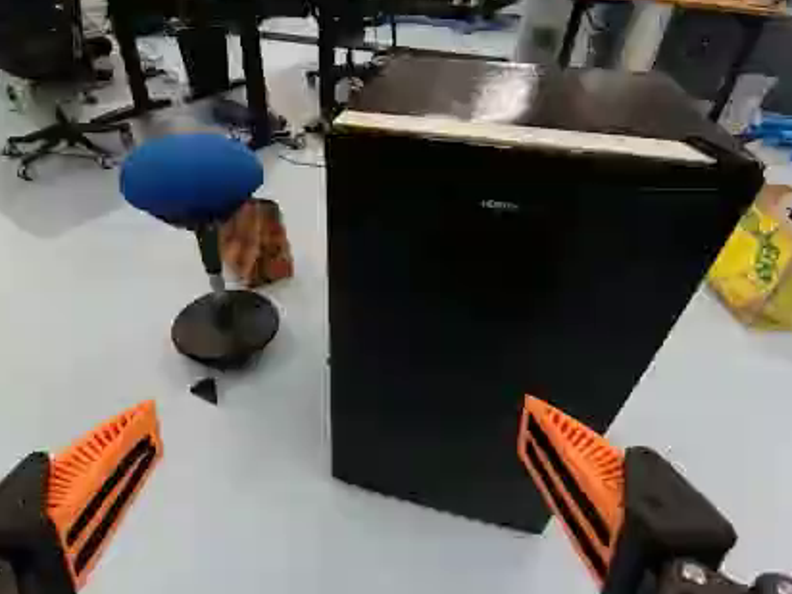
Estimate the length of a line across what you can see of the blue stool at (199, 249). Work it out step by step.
Physical size ≈ 58.9 cm
Endpoints: (187, 135), (212, 367)
Apparent size = √((212 - 187)² + (367 - 135)²) = 233 px
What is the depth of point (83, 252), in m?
1.814
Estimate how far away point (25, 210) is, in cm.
209.6
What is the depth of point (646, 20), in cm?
272.1
